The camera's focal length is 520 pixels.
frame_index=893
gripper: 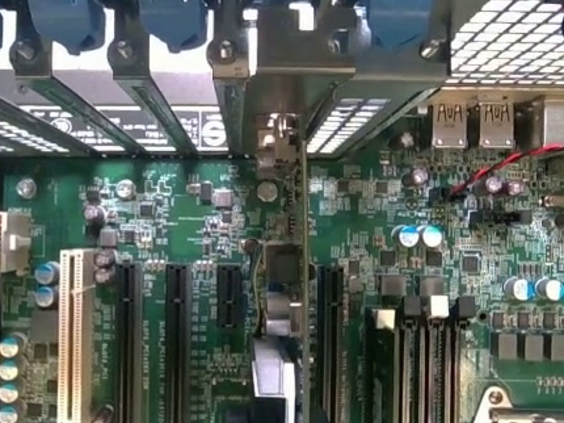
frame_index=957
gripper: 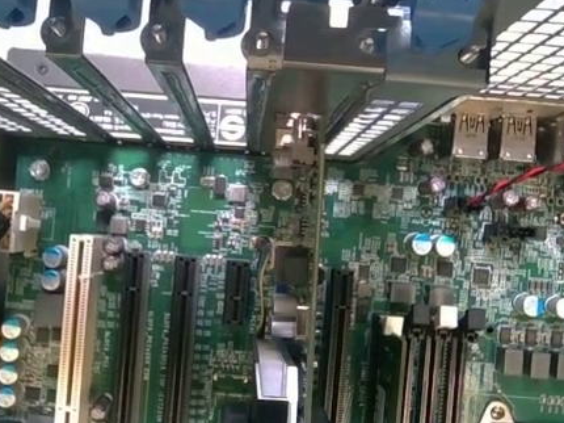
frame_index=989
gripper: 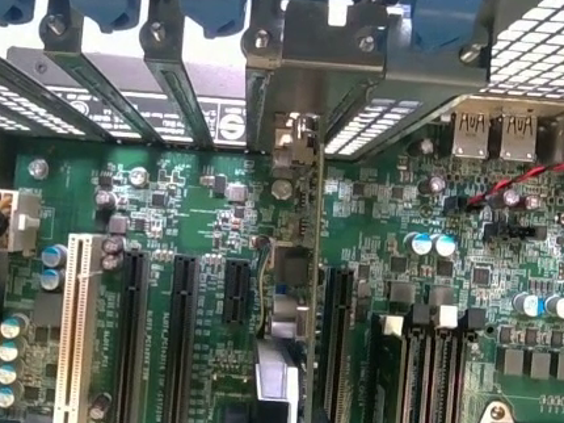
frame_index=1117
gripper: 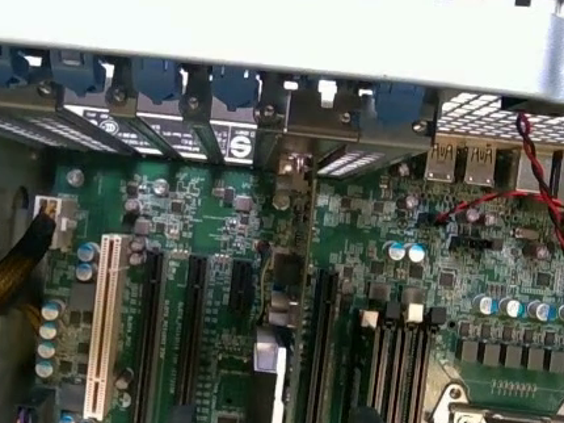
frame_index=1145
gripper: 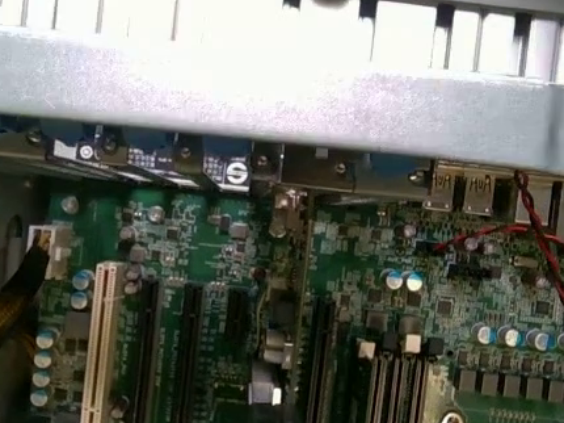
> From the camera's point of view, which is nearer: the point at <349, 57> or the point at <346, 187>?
Looks like the point at <346, 187>.
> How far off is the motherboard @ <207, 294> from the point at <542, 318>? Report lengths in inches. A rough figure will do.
About 6 in apart.
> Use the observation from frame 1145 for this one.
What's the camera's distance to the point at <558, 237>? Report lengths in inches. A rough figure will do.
9 in, roughly.
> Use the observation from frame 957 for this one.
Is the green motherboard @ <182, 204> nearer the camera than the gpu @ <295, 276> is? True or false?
False
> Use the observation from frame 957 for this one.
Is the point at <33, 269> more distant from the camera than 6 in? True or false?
True
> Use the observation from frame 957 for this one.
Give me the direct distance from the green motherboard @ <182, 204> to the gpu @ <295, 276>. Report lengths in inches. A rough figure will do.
Around 3 in, point to point.
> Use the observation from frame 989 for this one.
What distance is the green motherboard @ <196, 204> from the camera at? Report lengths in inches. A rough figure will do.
Its depth is about 8 in.
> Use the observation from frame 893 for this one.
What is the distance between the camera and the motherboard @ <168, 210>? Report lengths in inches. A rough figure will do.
Roughly 8 in from the viewpoint.
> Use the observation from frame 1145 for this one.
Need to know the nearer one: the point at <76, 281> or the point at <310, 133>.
That would be the point at <310, 133>.
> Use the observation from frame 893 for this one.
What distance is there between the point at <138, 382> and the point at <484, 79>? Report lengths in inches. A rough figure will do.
Somewhere around 7 in.
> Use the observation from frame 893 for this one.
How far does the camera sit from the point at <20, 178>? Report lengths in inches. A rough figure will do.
Its depth is about 8 in.
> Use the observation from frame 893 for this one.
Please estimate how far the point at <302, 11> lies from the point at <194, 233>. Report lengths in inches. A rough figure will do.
5 in or so.
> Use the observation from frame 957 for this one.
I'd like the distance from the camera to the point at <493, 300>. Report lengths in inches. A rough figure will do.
Its depth is about 9 in.
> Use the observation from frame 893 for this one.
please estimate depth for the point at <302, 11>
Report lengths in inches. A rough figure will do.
4 in from the camera.
